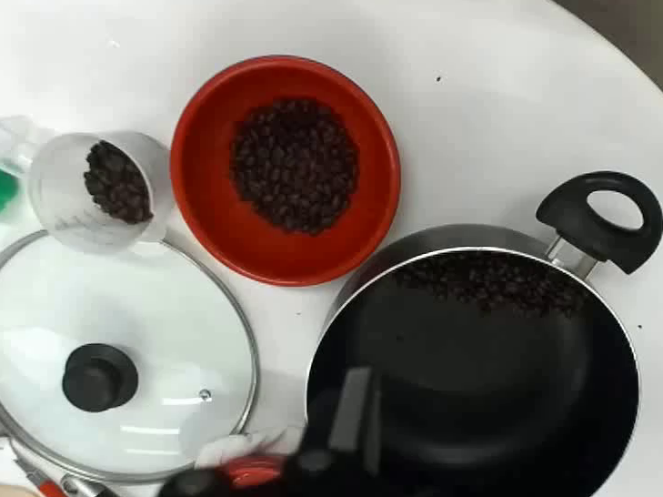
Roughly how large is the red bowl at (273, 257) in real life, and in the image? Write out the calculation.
Actual size ≈ 14.6 cm
Edge pixels: (286, 56), (286, 286)
Size in the image = 286 − 56 = 230 px
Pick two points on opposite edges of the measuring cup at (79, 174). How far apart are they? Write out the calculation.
Actual size ≈ 9.1 cm
Edge pixels: (70, 247), (85, 133)
Size in the image = √((85 − 70)² + (247 − 133)²) = 115 px
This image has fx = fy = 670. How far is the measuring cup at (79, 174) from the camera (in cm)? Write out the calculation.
Distance from the camera = focal length × actual size / size in the image = 670 × 9.1 / 115 = 53.0 cm
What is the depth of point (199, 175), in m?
0.462
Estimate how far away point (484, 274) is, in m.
0.541
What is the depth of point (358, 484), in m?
0.110
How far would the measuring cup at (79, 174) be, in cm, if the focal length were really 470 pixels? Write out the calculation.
Distance from the camera = focal length × actual size / size in the image = 470 × 9.1 / 115 = 37.2 cm
